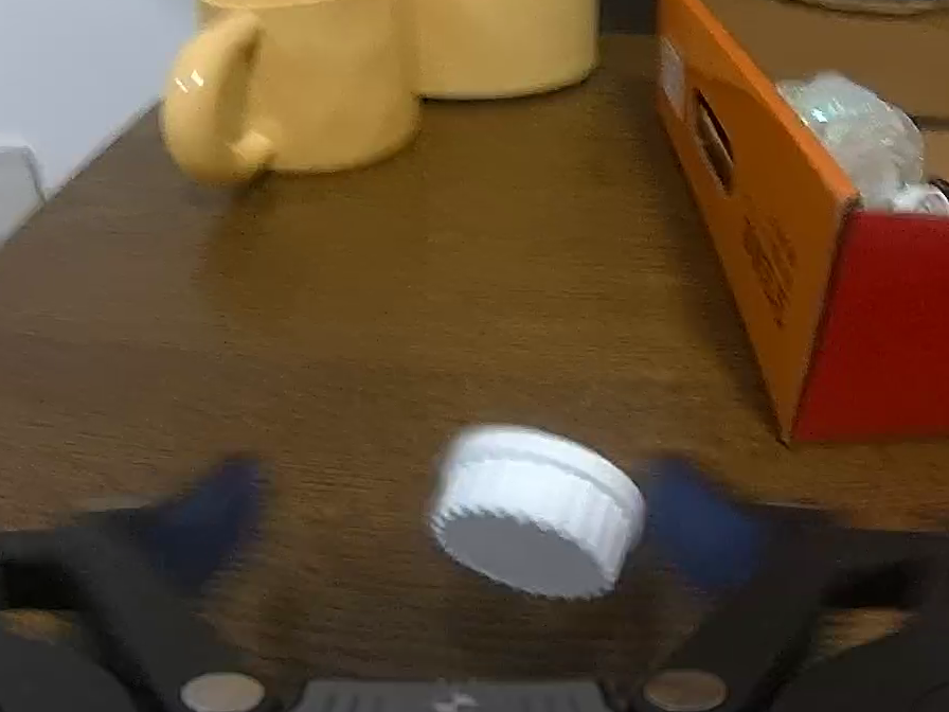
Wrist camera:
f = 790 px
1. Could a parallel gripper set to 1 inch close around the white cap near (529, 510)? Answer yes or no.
no
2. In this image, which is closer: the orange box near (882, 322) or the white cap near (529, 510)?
the white cap
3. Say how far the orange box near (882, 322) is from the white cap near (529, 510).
around 3.7 inches
